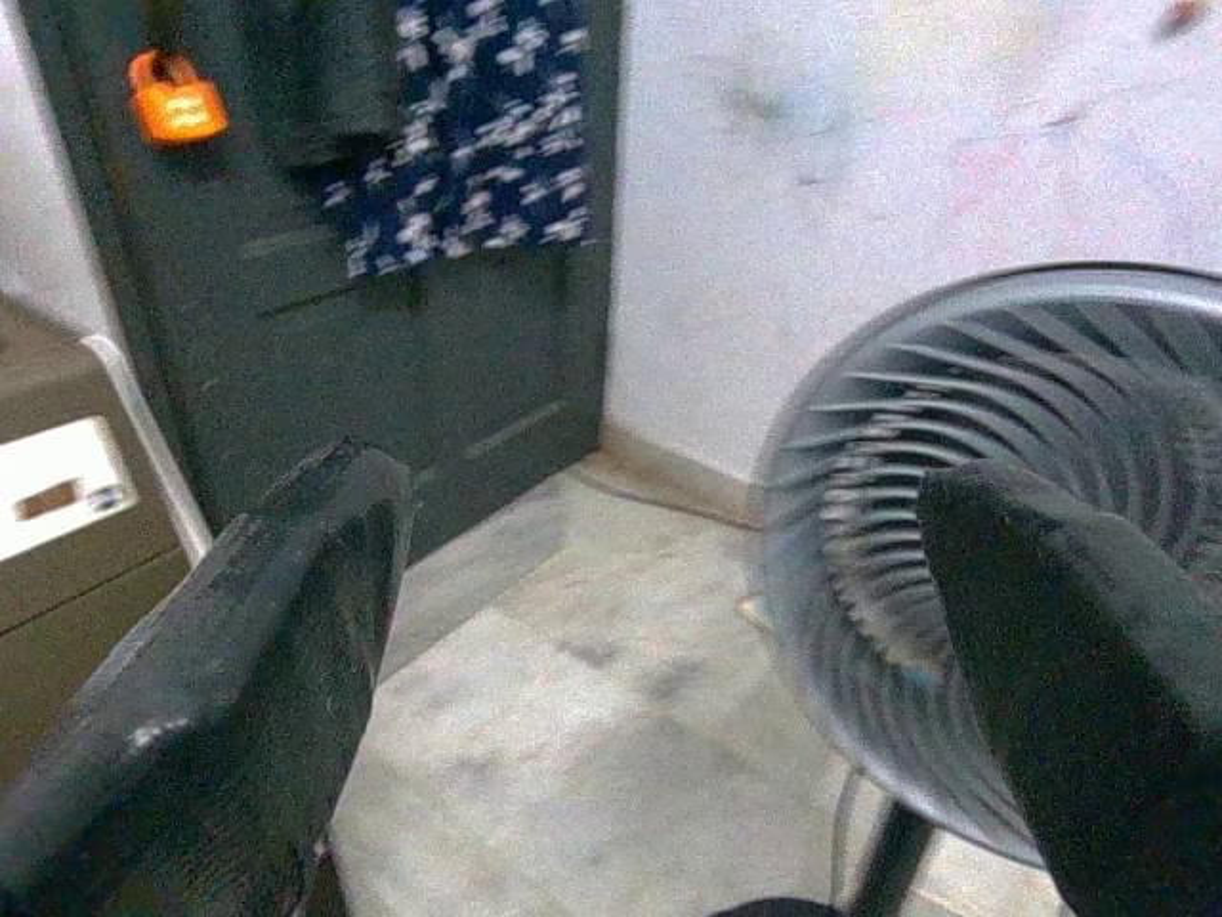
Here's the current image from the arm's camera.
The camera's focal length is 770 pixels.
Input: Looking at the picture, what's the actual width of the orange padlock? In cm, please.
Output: 7.7
